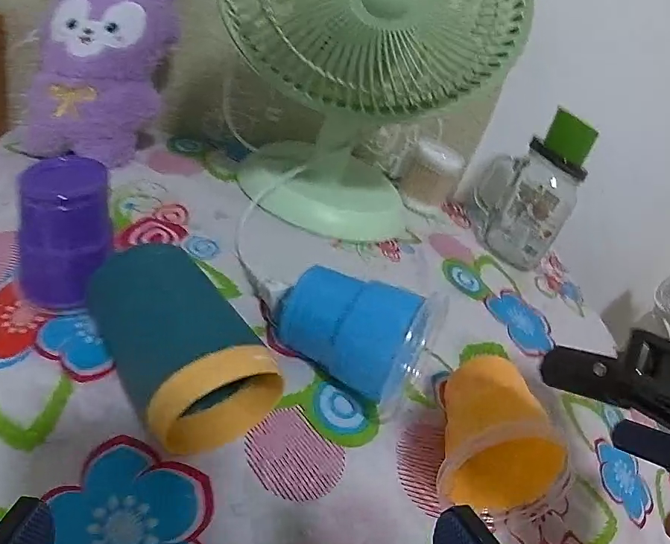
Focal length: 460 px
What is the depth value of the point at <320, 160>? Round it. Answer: It's about 43 cm away.
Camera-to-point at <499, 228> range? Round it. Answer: Around 49 cm.
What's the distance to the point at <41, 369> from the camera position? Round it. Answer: Close to 20 cm.
